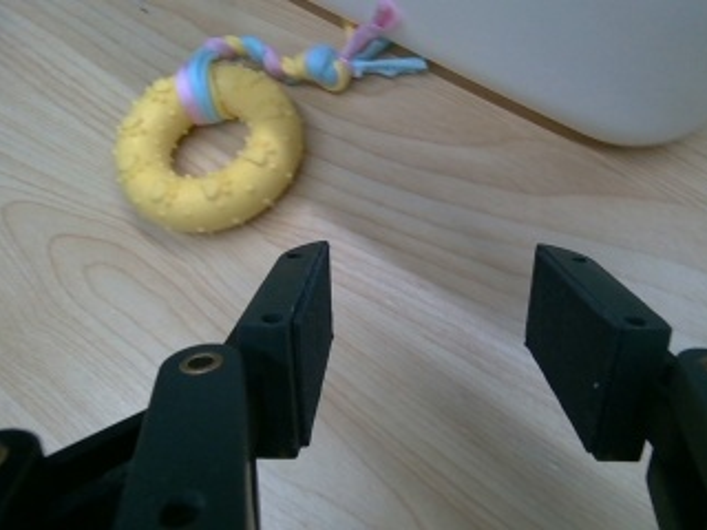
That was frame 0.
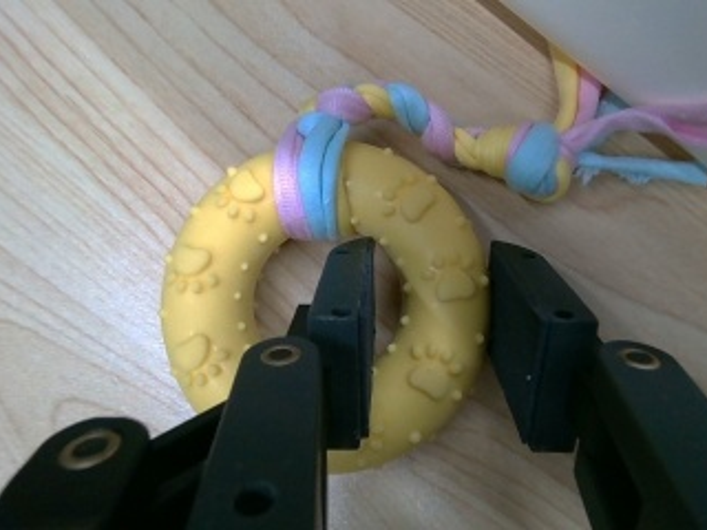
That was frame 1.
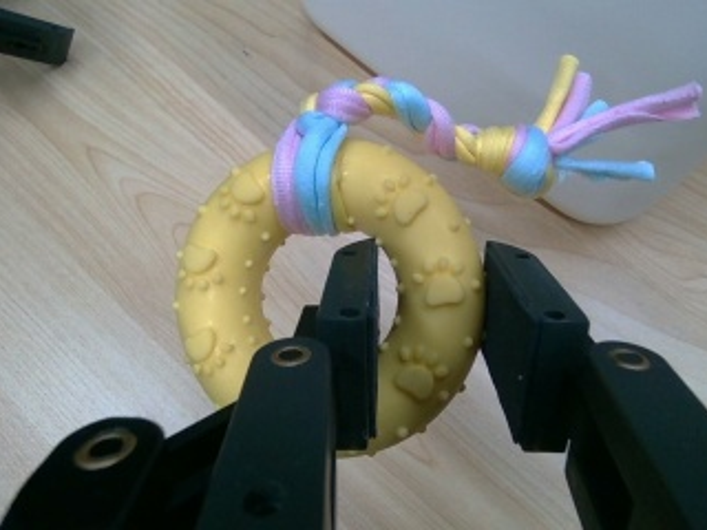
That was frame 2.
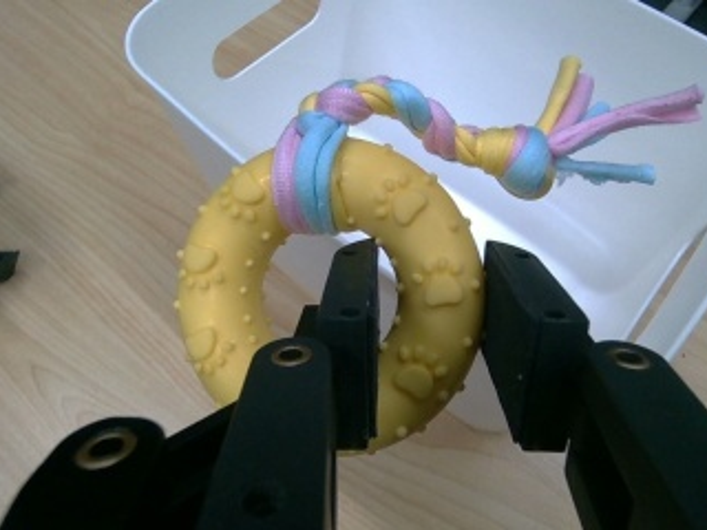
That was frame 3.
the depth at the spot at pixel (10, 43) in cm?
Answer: Depth: 44.2 cm.
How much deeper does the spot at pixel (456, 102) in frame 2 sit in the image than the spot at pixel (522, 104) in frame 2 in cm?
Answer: About 3.2 cm.
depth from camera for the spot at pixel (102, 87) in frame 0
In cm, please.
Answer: Close to 22.1 cm.
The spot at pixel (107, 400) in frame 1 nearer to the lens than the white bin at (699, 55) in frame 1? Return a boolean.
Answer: false
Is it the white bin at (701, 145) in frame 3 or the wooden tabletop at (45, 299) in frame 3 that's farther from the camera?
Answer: The wooden tabletop is further.
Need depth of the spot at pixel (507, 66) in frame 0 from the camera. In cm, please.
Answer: Its depth is about 15.9 cm.
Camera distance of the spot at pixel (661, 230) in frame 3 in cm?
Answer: Around 25.8 cm.
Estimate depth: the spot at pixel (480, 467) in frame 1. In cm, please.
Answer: Roughly 10.4 cm.
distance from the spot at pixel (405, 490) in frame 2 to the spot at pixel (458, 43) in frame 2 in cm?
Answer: Roughly 20.1 cm.
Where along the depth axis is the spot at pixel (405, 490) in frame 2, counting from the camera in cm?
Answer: Somewhere near 20.4 cm.
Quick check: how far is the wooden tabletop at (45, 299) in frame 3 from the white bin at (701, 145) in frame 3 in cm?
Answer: It comes to 39.9 cm.
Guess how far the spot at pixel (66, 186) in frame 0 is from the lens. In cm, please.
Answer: That's 20.1 cm.
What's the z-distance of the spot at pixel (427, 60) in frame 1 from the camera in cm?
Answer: Depth: 12.2 cm.
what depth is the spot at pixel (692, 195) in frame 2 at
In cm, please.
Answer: Looks like 24.8 cm.
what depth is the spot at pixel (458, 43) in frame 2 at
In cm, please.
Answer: It's 21.6 cm away.
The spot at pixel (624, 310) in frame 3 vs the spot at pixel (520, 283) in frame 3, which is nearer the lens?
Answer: The spot at pixel (520, 283) in frame 3 is nearer.
